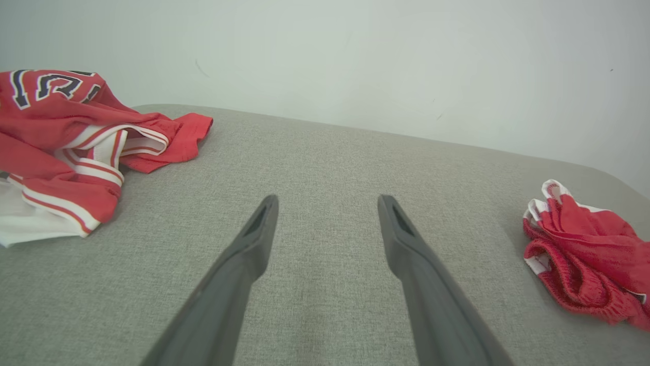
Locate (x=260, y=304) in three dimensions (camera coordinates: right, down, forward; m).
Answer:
(-0.046, 0.086, 0.180)

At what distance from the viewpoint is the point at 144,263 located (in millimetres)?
187

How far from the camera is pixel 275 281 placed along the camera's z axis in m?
0.192

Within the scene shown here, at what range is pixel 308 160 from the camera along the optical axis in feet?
1.042

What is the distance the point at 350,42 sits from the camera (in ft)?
1.686

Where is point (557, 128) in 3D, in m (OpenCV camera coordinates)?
(0.620, -0.146, 0.644)

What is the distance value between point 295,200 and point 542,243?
237 mm

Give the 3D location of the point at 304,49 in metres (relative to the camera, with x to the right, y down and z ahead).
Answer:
(-0.043, -0.282, 0.520)

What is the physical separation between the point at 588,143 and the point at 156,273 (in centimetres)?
101.0

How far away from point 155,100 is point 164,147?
15.88 inches

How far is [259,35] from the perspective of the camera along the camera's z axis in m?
0.502

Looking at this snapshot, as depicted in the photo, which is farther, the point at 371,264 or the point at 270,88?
the point at 270,88

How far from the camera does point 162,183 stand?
9.92 inches

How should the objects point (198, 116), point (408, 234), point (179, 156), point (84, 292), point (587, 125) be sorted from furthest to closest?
point (587, 125)
point (198, 116)
point (179, 156)
point (84, 292)
point (408, 234)

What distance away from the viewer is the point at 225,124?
14.66 inches

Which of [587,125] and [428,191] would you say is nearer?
[428,191]

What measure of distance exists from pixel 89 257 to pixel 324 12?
52.5 centimetres

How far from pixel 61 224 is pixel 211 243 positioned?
121 mm

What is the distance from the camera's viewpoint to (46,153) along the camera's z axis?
0.645ft

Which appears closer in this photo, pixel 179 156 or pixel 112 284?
pixel 112 284

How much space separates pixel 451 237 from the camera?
252 mm

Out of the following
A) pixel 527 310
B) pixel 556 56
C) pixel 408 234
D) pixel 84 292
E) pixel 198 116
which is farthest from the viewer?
pixel 556 56

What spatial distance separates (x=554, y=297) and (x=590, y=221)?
93mm
